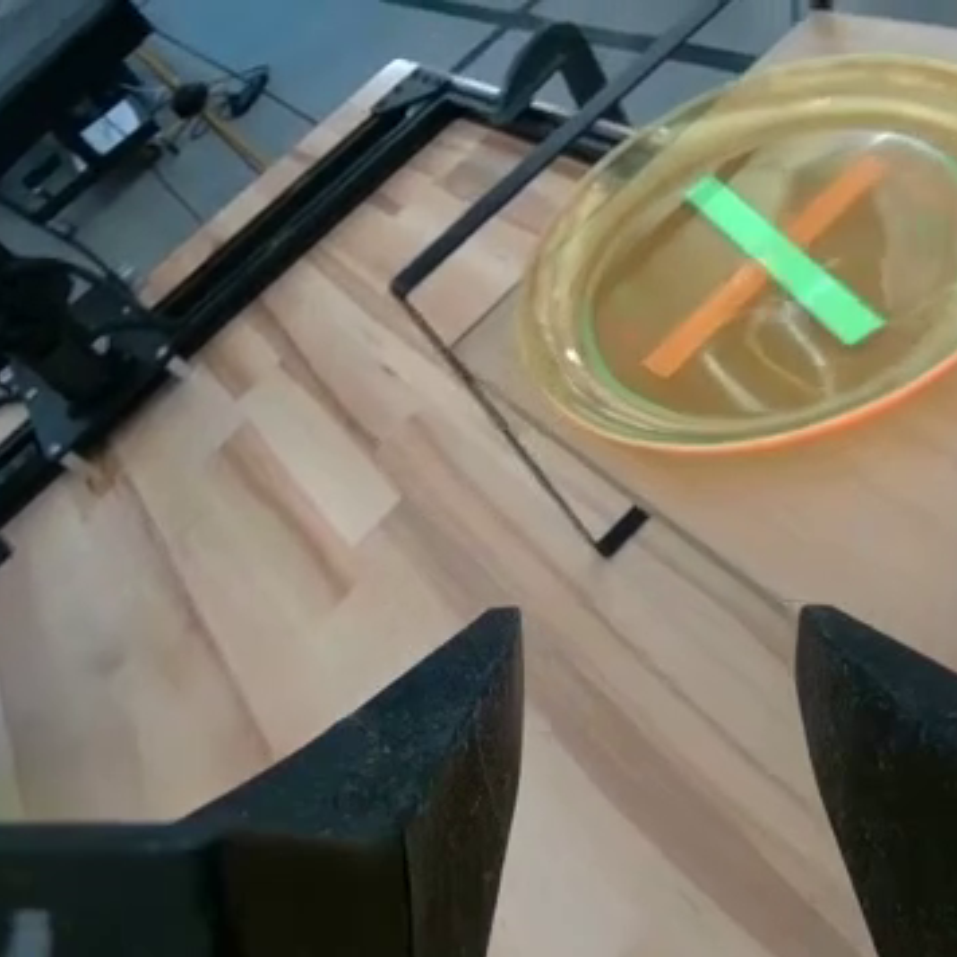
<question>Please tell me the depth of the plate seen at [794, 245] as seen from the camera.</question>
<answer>Approx. 26.2 centimetres.</answer>
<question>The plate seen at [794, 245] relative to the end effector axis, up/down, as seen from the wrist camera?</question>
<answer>Up 3.3 centimetres.</answer>
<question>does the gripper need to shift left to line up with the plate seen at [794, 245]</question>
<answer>No.</answer>
